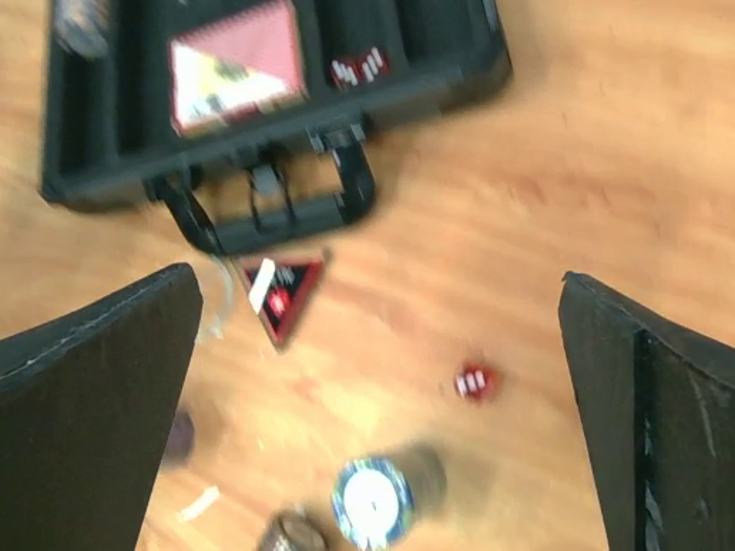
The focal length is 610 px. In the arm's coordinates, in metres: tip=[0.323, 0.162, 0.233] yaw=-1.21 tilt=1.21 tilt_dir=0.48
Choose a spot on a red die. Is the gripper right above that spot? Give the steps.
Red die: pixel (476, 379)
Spot straight below the gripper: (511, 350)
Offset right in the picture ≈ -0.018 m
Offset up in the picture ≈ -0.016 m
Picture right, in the arm's axes = (cos(yaw), sin(yaw)) = (cos(-1.21), sin(-1.21)) = (0.353, -0.936)
Picture up, in the arm's axes = (-sin(yaw), cos(yaw)) = (0.936, 0.353)
Move = offset right * picture right + offset up * picture up = -0.018 * (0.353, -0.936) + (-0.016) * (0.936, 0.353) = (-0.021, 0.011) m
New position = tip + move = (0.323, 0.162) + (-0.021, 0.011) = (0.302, 0.173) m
Distance to move = sqrt((-0.021)^2 + 0.011^2) = 0.024 m
Lined up (within 0.02 m)? 0.024 >= 0.02, so no
